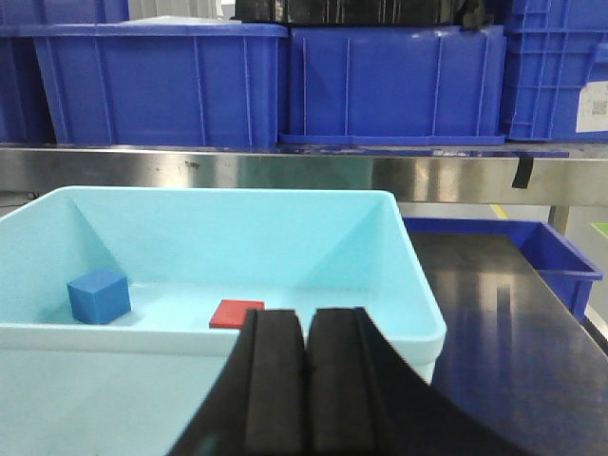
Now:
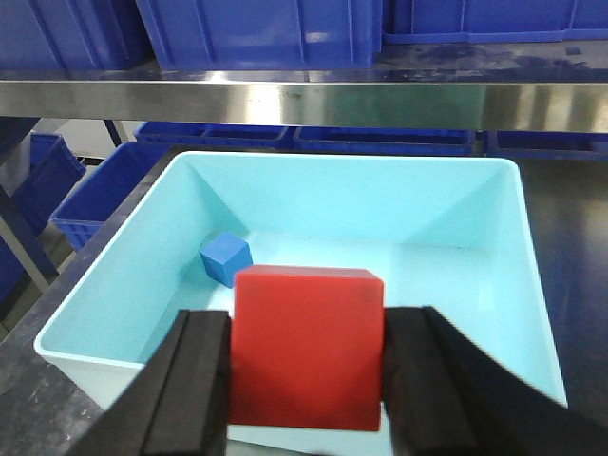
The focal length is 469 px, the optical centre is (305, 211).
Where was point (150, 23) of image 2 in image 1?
[54, 100]
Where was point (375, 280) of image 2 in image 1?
moved
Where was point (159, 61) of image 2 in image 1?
[58, 140]
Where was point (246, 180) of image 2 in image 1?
[133, 216]
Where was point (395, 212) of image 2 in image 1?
[286, 249]
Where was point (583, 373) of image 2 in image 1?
[473, 387]
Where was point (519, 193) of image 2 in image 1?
[395, 208]
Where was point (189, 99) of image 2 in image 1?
[83, 167]
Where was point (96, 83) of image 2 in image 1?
out of view
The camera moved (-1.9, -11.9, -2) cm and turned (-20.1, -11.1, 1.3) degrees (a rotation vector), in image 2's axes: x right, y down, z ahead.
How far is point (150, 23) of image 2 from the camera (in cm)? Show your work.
Match in image 1: (54, 100)
Lens distortion: small
Without the rotation = (54, 100) rotated by (20.1, 11.1, -1.3) degrees = (129, -73)
Disparity in y = -73 - 23 = -96 px
Pixels from centre = -73 - 211 = -284 px
Depth = (focal length × move down - pixels from centre × move ahead) / disparity = (469 × (-11.9) - (-284) × (-2)) / (-96) = (-5581.1 - 568) / (-96) = -6149.1 / (-96) = 64.1 cm
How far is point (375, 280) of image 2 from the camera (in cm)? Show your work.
Match in image 1: it moved, so can't triangulate
Depth ≈ 10.4 cm
